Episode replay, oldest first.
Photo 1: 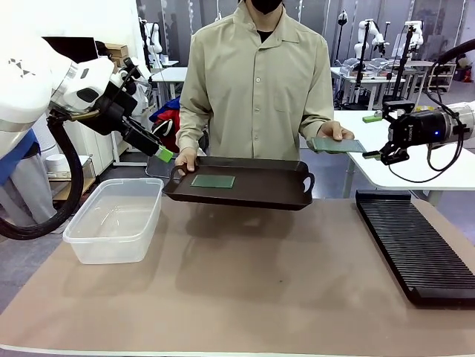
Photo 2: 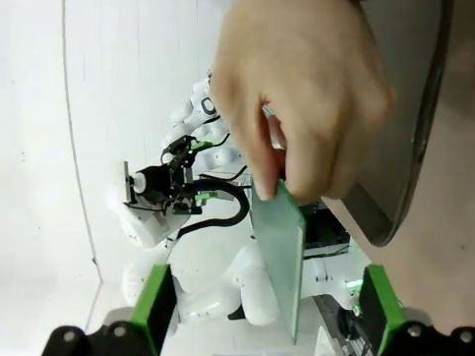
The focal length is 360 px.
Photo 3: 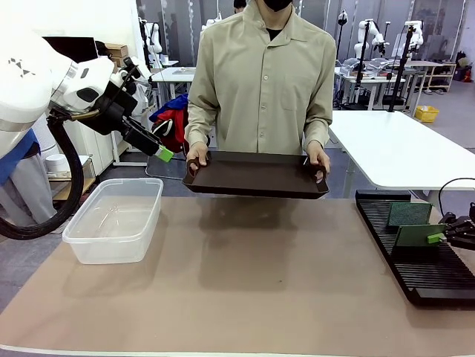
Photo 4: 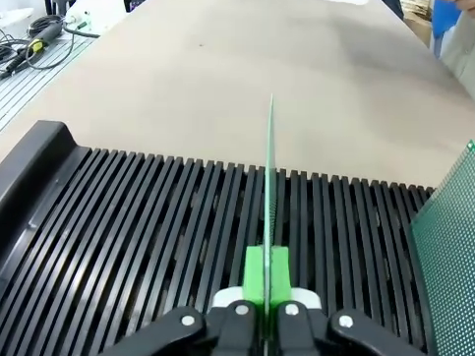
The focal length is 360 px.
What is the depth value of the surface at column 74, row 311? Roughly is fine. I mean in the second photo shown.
3.1 m

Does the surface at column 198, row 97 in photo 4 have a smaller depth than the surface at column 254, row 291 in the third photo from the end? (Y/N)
Y

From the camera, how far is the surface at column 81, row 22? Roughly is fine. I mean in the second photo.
2.5 m

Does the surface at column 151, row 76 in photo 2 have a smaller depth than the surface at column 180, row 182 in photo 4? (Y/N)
N

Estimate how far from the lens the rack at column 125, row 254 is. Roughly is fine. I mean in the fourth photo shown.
0.2 m

